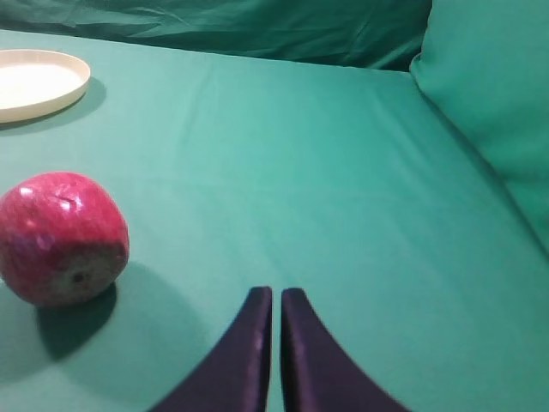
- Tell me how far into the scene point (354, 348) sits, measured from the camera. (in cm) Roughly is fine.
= 27
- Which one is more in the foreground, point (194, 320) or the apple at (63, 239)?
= apple at (63, 239)
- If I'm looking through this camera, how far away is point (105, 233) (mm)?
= 247
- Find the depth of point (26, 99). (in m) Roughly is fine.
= 0.49
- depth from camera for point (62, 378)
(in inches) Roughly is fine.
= 9
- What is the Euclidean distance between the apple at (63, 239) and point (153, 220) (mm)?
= 115
